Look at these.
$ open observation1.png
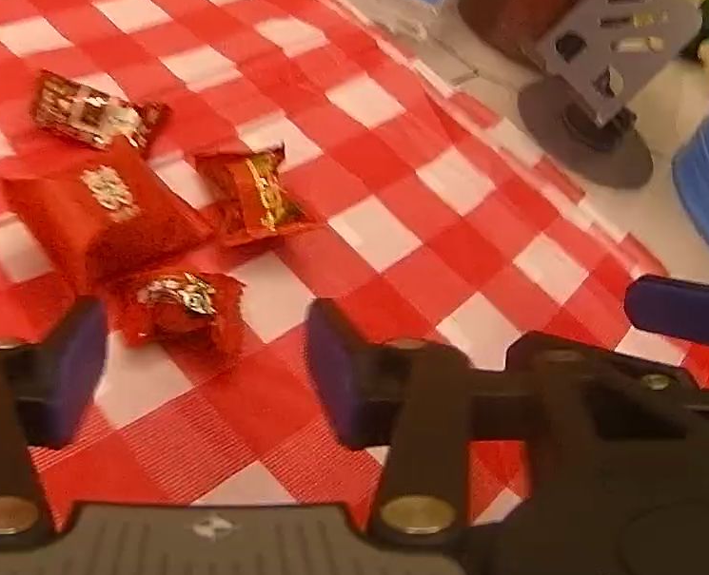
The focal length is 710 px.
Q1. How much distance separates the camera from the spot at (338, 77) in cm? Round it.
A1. Estimated at 32 cm.

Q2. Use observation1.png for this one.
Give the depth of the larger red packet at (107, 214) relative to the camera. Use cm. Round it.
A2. It's about 20 cm away.

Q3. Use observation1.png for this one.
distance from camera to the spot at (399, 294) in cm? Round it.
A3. Roughly 25 cm from the viewpoint.

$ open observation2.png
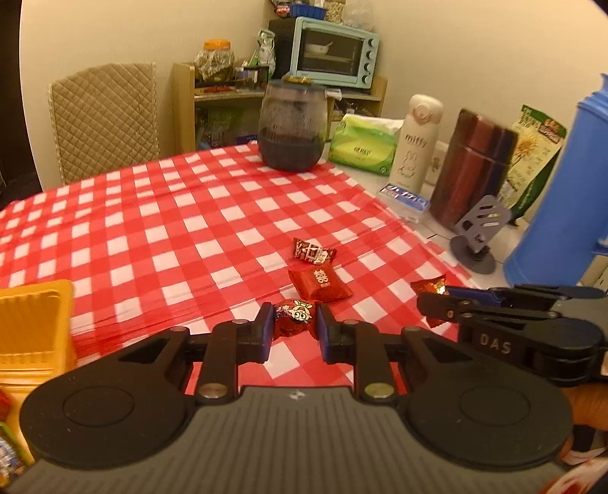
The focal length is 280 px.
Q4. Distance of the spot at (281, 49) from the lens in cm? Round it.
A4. Roughly 101 cm from the viewpoint.

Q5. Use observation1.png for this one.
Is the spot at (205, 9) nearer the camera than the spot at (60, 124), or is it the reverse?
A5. The spot at (60, 124) sits closer.

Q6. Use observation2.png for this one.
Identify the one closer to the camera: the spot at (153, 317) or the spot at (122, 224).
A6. The nearer one is the spot at (153, 317).

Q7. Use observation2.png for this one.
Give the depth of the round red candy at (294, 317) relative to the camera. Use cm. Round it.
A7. That's 14 cm.

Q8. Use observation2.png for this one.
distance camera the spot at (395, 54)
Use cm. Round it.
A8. About 105 cm.

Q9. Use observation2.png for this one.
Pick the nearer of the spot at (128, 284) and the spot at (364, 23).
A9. The spot at (128, 284) is nearer the lens.

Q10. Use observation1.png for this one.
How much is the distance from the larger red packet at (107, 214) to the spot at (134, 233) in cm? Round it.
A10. About 1 cm.

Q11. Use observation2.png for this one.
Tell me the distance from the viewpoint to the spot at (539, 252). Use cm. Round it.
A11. Somewhere near 29 cm.

